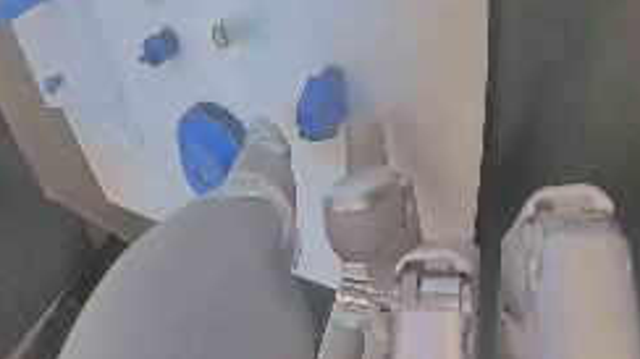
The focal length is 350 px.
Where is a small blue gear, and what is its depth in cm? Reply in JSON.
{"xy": [211, 140], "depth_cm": 18.8}
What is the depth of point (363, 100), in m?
0.139
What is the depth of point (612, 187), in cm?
10.1
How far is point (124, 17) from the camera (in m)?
0.189
